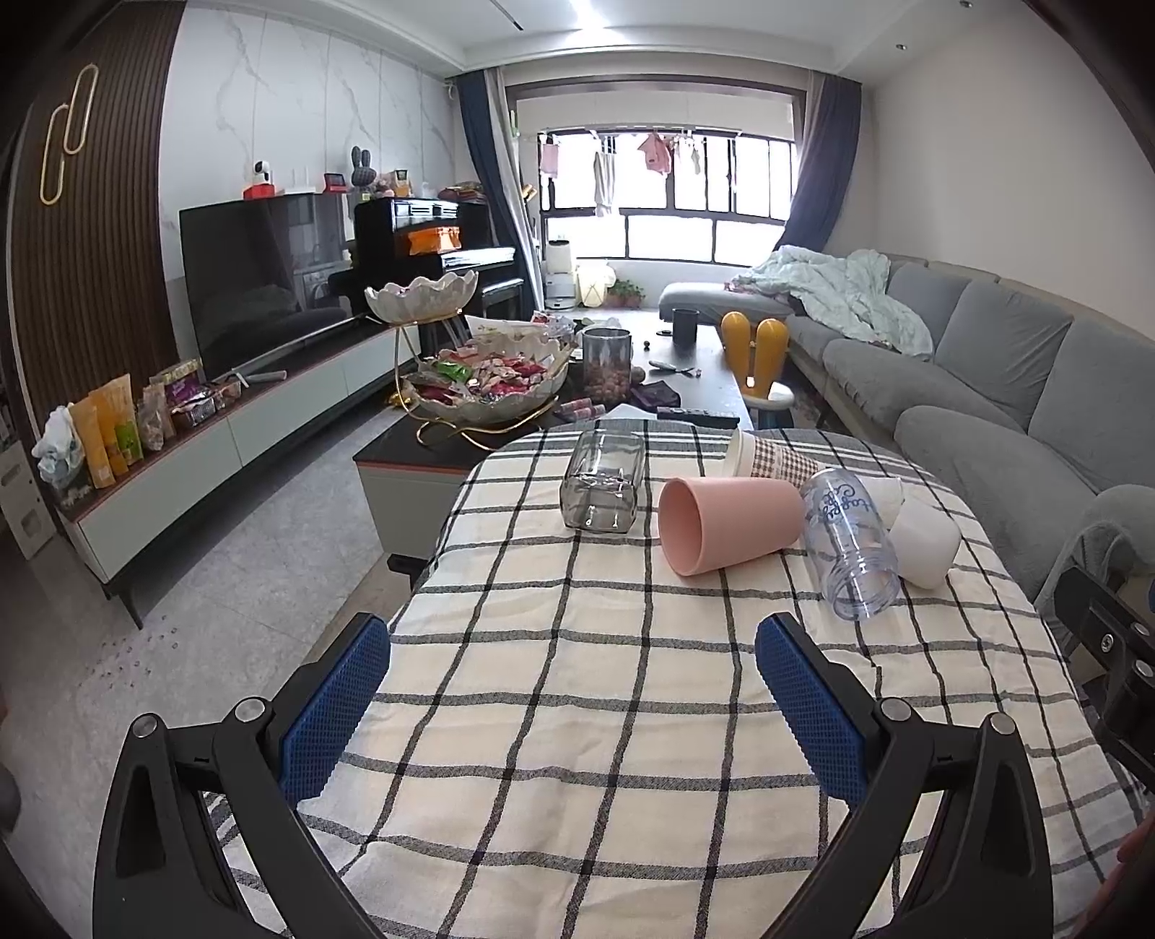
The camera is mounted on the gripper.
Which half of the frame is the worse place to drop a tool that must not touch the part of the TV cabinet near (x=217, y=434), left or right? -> left
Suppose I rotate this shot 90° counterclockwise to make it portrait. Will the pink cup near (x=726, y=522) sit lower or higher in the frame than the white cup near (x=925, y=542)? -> lower
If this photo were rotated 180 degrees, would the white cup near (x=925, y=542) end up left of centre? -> yes
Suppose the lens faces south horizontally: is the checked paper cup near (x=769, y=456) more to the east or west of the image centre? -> west
